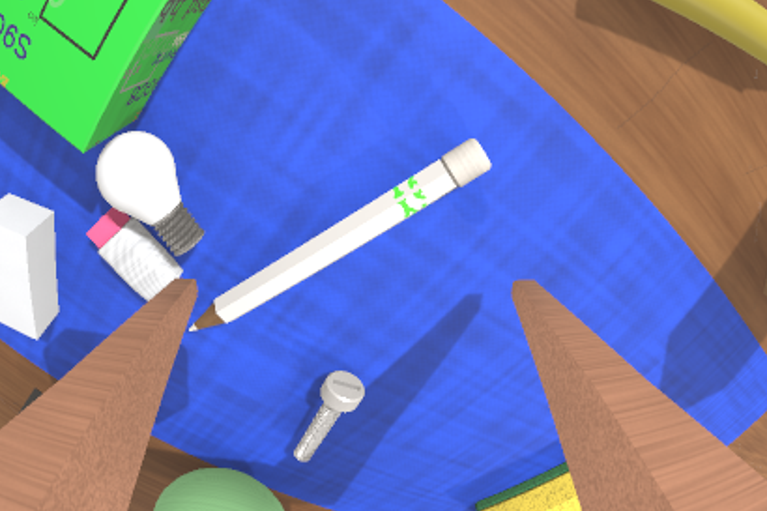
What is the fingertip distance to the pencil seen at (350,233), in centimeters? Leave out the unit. 1.7
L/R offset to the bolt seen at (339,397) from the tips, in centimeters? 0.6 left
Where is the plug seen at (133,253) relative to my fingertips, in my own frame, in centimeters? 6.9 left, 0.9 up, 0.3 forward
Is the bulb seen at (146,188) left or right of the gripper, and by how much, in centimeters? 5.4 left
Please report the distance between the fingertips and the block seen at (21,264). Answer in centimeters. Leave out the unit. 11.3
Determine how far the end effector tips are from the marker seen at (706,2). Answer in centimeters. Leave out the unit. 13.3
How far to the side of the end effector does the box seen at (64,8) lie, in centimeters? 6.3 left
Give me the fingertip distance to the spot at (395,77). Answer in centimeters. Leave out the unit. 6.1
